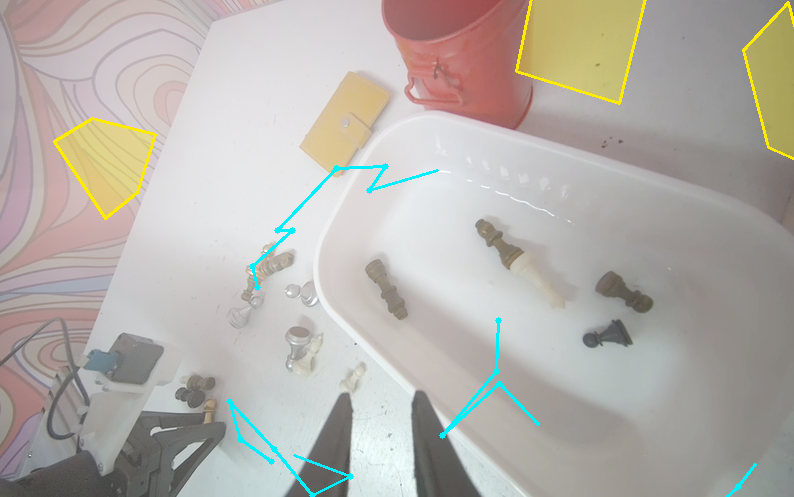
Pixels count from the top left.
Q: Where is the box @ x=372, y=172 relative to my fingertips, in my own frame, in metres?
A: I can touch the box @ x=372, y=172 with my fingertips by moving 0.011 m left, 0.033 m up and 0.185 m forward.
